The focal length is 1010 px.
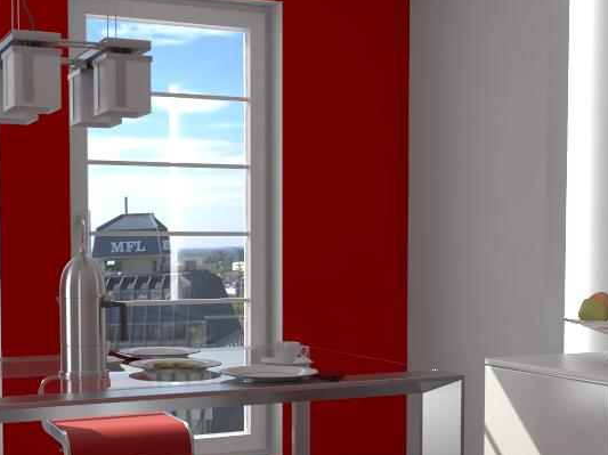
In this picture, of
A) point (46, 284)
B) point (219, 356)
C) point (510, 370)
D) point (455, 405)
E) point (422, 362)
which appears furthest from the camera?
point (422, 362)

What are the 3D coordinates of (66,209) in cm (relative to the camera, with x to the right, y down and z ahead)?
(-99, -8, 419)

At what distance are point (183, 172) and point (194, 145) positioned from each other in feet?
0.45

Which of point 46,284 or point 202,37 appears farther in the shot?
point 202,37

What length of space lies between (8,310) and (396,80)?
7.09ft

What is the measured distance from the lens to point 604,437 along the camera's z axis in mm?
3221

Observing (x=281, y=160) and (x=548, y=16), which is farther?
(x=281, y=160)

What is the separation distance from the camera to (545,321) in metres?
4.17

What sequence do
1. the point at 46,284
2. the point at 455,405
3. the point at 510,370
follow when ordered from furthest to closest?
the point at 46,284, the point at 510,370, the point at 455,405

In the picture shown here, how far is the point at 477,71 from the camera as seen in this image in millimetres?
4570

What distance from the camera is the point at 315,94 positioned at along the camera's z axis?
477cm

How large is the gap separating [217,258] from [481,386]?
1313mm

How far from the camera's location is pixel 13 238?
4079 mm

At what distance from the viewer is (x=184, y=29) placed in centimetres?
460

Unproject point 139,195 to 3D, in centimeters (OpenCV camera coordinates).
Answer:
(-73, -14, 448)

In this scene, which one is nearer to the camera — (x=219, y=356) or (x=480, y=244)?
(x=219, y=356)

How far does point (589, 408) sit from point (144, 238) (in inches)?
82.0

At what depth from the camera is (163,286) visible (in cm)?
452

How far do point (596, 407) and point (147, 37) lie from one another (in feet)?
8.15

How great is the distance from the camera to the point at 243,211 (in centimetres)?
472

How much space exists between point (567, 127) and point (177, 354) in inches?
87.7

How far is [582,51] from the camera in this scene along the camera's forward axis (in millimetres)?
4316

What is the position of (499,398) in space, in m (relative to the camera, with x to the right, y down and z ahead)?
(0.70, 0.61, 3.66)
